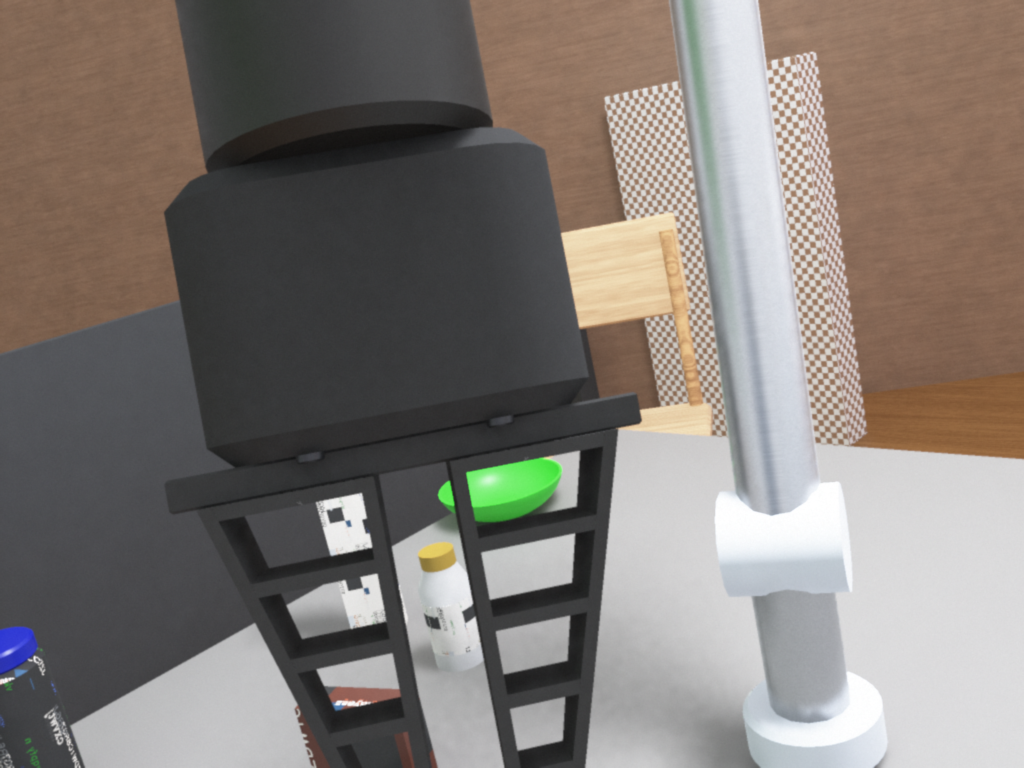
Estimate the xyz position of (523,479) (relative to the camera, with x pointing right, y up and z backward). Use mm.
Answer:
(14, -115, -1262)

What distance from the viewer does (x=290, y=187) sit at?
182mm

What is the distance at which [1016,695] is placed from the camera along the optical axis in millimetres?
694

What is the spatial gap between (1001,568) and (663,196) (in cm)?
240.3

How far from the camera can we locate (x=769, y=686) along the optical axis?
26.41 inches

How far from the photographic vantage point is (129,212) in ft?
12.268

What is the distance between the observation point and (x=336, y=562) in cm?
19.3

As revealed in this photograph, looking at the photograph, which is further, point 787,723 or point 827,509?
point 787,723

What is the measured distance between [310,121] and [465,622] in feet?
2.425

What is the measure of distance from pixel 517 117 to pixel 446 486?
2.357 meters

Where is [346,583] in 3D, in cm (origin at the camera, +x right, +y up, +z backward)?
(-15.0, -18.0, -95.1)

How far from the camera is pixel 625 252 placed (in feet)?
6.827

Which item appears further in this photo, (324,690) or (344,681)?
(344,681)

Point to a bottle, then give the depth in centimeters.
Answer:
(448, 609), 86.6 centimeters

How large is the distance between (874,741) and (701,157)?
0.372m

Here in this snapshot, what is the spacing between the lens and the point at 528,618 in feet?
0.623

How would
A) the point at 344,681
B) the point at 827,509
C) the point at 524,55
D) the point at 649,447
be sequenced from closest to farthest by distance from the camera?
the point at 827,509, the point at 344,681, the point at 649,447, the point at 524,55

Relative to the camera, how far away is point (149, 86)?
141.40 inches
